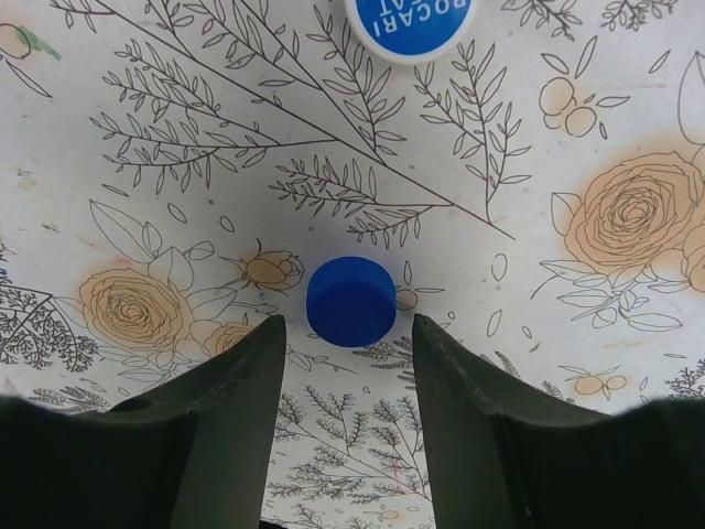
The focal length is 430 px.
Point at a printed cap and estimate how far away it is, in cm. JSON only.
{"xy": [410, 20], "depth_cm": 9.1}
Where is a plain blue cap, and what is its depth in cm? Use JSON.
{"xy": [350, 301], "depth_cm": 13.3}
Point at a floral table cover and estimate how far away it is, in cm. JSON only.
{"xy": [573, 132], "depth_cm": 11.9}
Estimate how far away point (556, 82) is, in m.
0.112
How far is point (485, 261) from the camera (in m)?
0.143
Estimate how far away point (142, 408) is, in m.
0.071
